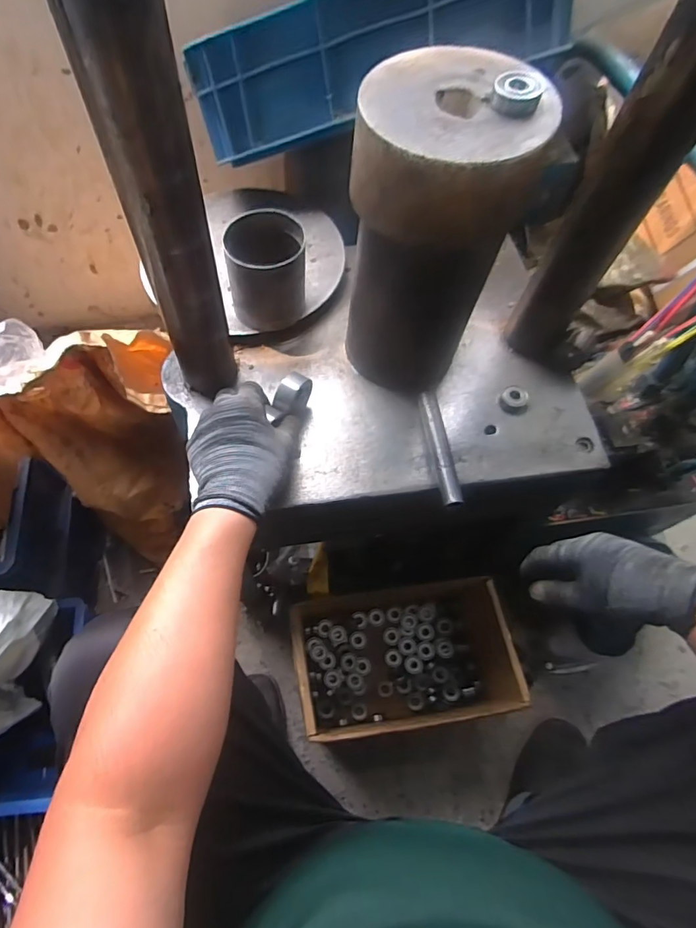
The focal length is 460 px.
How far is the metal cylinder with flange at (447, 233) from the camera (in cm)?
45.2
